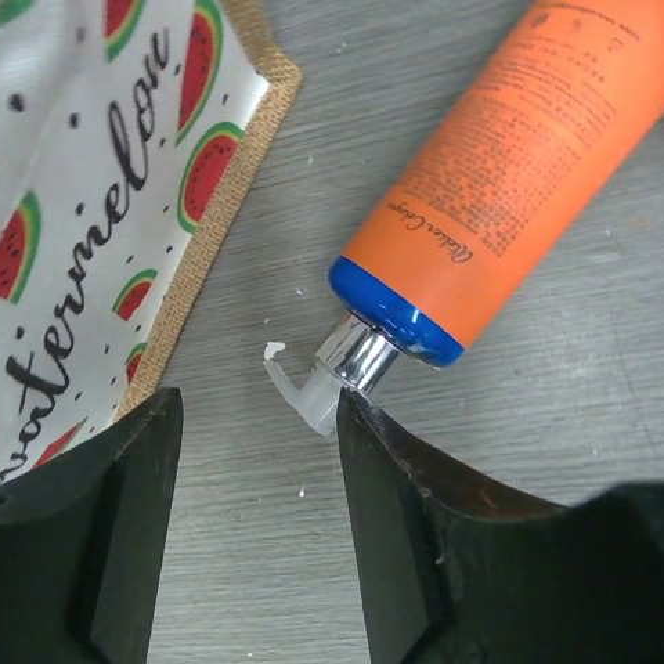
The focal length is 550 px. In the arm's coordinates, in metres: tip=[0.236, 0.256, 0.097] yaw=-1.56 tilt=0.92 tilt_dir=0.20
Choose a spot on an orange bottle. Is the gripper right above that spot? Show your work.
Orange bottle: at (585, 72)
Going straight down, the gripper lands at: (311, 384)
Offset right in the image: about 0.091 m
Offset up in the image: about 0.095 m
Image right, in the arm's axes = (cos(yaw), sin(yaw)) = (cos(-1.56), sin(-1.56)) = (0.011, -1.000)
Image up, in the arm's axes = (-sin(yaw), cos(yaw)) = (1.000, 0.011)
Move = offset right * image right + offset up * image up = 0.091 * (0.011, -1.000) + 0.095 * (1.000, 0.011) = (0.096, -0.090) m
Goal = tip + move = (0.236, 0.256) + (0.096, -0.090) = (0.332, 0.166) m
Length of the move = sqrt(0.096^2 + (-0.090)^2) = 0.132 m
Lined up (within 0.02 m)? 0.132 >= 0.02, so no
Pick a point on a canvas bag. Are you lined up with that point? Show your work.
Canvas bag: at (112, 125)
Going straight down, the gripper lands at: (311, 384)
Offset right in the image: about -0.033 m
Offset up in the image: about 0.072 m
Image right, in the arm's axes = (cos(yaw), sin(yaw)) = (cos(-1.56), sin(-1.56)) = (0.011, -1.000)
Image up, in the arm's axes = (-sin(yaw), cos(yaw)) = (1.000, 0.011)
Move = offset right * image right + offset up * image up = -0.033 * (0.011, -1.000) + 0.072 * (1.000, 0.011) = (0.072, 0.034) m
Goal = tip + move = (0.236, 0.256) + (0.072, 0.034) = (0.308, 0.290) m
Length of the move = sqrt(0.072^2 + 0.034^2) = 0.080 m
Lined up (within 0.02 m)? 0.080 >= 0.02, so no
